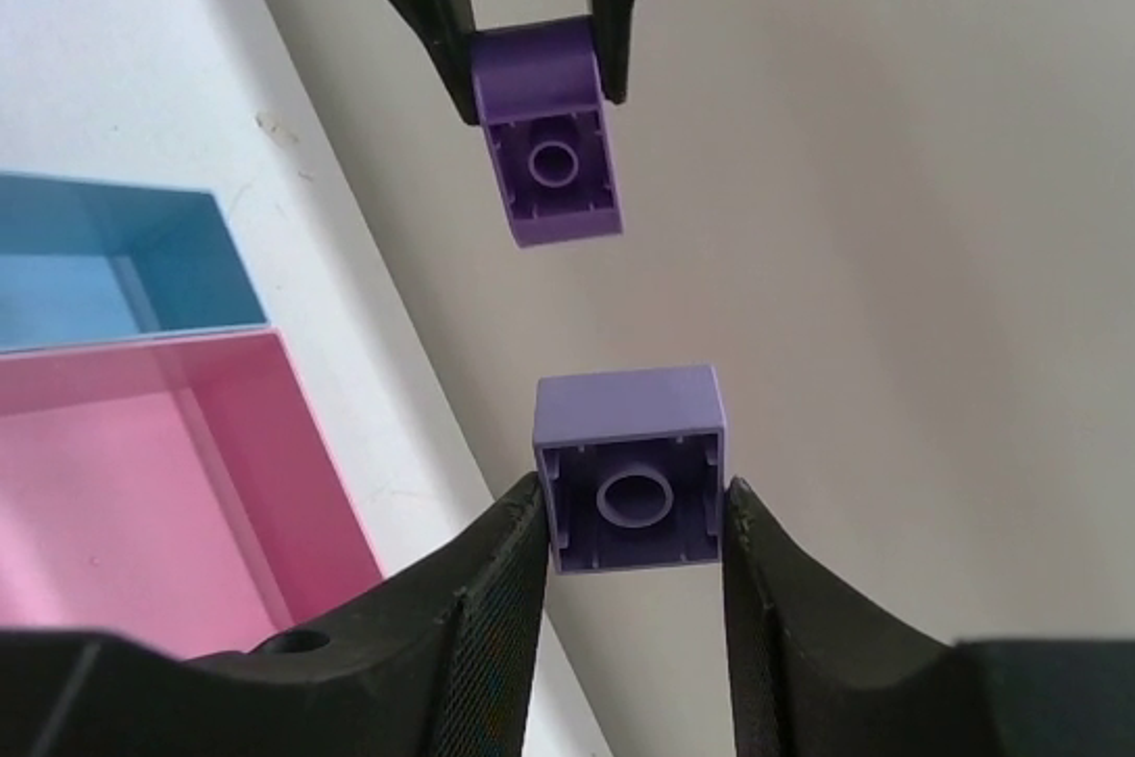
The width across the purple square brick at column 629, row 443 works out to 3 centimetres.
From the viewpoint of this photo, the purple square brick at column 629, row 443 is 14 centimetres away.
